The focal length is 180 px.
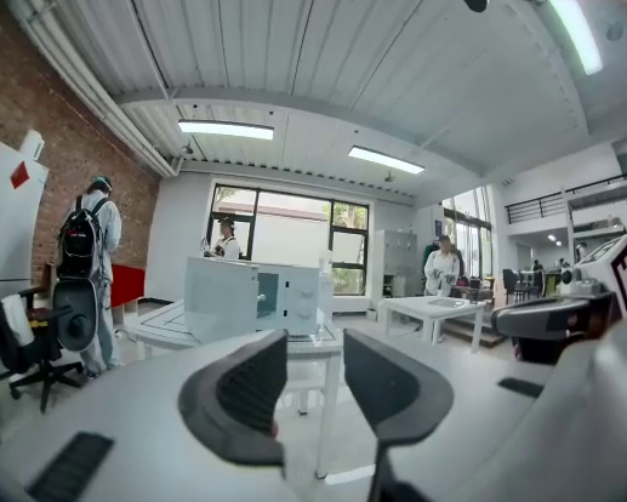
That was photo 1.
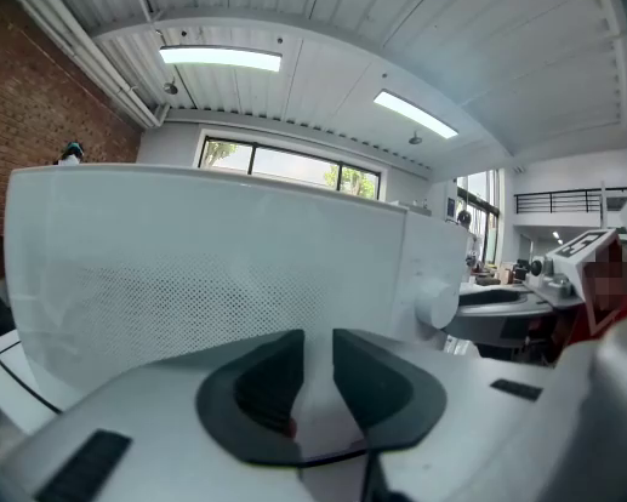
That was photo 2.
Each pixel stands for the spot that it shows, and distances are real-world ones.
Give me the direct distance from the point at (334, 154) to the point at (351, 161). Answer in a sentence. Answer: Measured in 3D, the distance from the point at (334, 154) to the point at (351, 161) is 0.40 metres.
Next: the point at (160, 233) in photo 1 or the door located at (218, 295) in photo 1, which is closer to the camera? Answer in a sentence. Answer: The nearer to the camera, of the point at (160, 233) in photo 1 and the door located at (218, 295) in photo 1, is the door located at (218, 295) in photo 1.
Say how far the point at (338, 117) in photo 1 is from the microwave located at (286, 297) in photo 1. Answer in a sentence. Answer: The estimated distance from the microwave located at (286, 297) in photo 1 to the point at (338, 117) in photo 1 is 2.03 metres.
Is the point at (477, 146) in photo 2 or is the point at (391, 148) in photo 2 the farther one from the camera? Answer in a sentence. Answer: Comparing the point at (477, 146) in photo 2 with the point at (391, 148) in photo 2, the object at greater depth is the point at (391, 148) in photo 2.
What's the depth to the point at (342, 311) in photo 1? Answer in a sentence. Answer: Relative to the camera, the point at (342, 311) in photo 1 sits at a depth of 3.49 metres.
